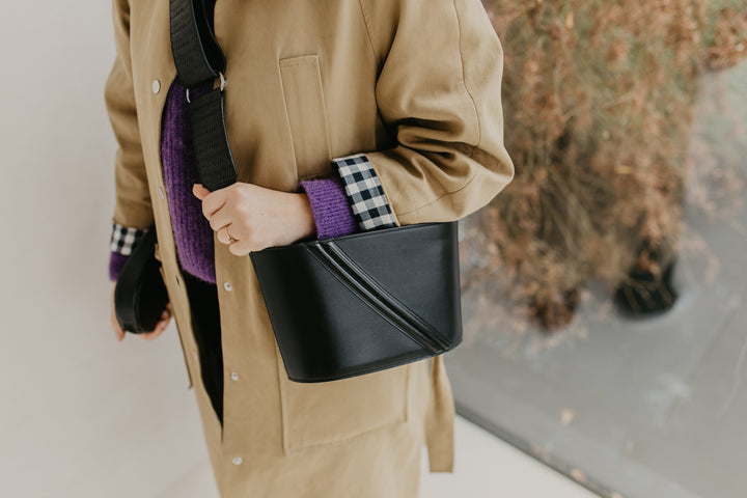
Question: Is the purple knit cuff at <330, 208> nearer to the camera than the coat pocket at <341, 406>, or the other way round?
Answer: The purple knit cuff, it seems.

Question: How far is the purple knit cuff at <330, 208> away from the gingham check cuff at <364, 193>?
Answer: That's roughly 4.2 centimeters.

